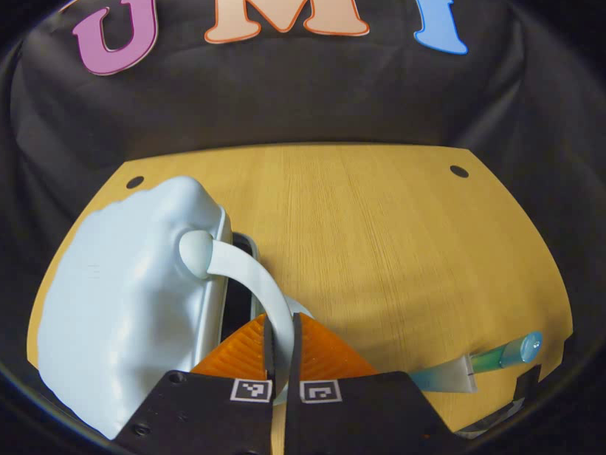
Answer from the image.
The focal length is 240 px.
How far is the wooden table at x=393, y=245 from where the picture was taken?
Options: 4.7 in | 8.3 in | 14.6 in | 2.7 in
14.6 in
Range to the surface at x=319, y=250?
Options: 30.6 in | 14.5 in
14.5 in
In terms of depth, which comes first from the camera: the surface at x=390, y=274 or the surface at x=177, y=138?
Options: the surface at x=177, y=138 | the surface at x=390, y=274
the surface at x=390, y=274
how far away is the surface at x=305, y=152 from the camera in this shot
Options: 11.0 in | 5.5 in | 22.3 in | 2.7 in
22.3 in
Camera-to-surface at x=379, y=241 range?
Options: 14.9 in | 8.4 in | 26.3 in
14.9 in
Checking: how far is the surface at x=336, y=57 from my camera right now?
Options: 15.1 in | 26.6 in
15.1 in
